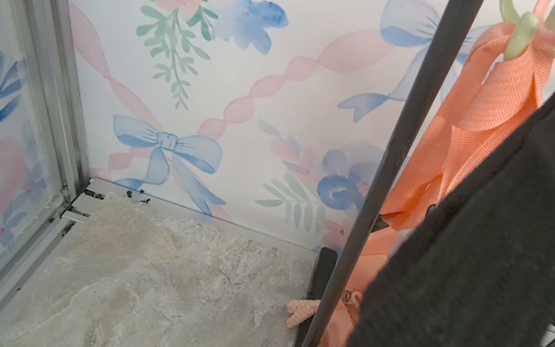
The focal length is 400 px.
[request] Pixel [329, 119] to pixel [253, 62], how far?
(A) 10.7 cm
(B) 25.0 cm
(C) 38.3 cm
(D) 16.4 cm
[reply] (A)
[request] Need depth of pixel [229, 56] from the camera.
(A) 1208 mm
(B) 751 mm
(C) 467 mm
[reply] (C)
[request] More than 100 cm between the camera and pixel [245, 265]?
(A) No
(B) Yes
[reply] (A)
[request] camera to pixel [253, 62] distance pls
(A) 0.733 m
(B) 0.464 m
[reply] (B)
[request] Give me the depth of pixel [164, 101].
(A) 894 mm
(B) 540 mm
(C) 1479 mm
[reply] (B)
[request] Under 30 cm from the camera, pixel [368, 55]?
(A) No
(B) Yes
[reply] (A)
